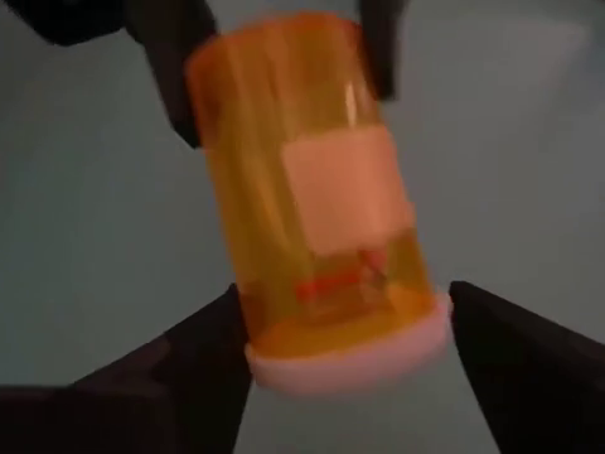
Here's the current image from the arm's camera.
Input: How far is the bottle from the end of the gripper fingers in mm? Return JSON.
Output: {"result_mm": 34}
